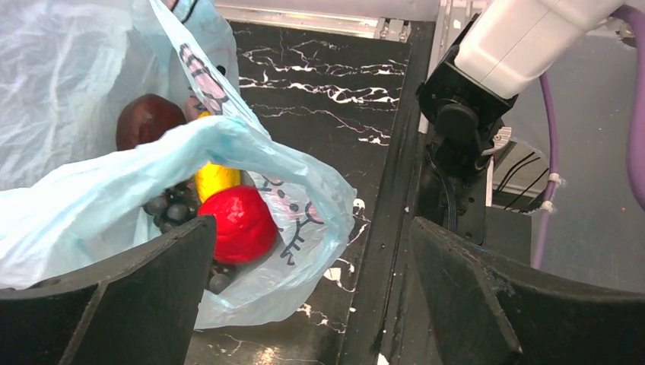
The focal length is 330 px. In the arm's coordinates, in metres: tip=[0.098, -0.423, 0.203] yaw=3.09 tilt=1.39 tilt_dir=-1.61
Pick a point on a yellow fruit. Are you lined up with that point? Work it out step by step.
Yellow fruit: pixel (218, 178)
Spot straight below the gripper: (327, 301)
Offset right in the picture ≈ -0.105 m
Offset up in the picture ≈ 0.110 m
Picture right, in the arm's axes = (cos(yaw), sin(yaw)) = (cos(3.09), sin(3.09)) = (-0.999, 0.052)
Picture up, in the arm's axes = (-sin(yaw), cos(yaw)) = (-0.052, -0.999)
Move = offset right · picture right + offset up · picture up = -0.105 · (-0.999, 0.052) + 0.110 · (-0.052, -0.999) = (0.099, -0.115) m
Target = tip + move = (0.098, -0.423) + (0.099, -0.115) = (0.197, -0.538) m
Distance to move = √(0.099² + (-0.115)²) = 0.152 m
Lined up (within 0.02 m)? 0.152 ≥ 0.02, so no
